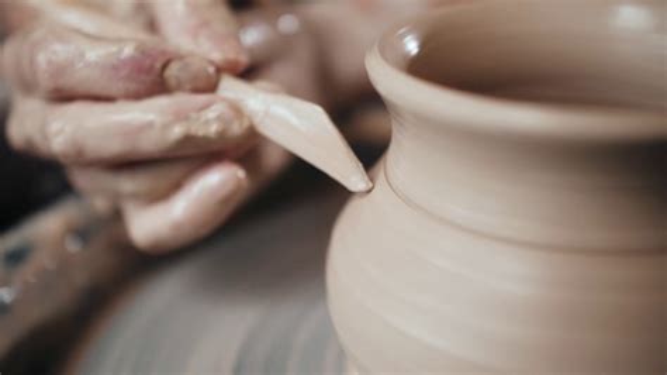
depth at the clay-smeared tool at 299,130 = 37 centimeters
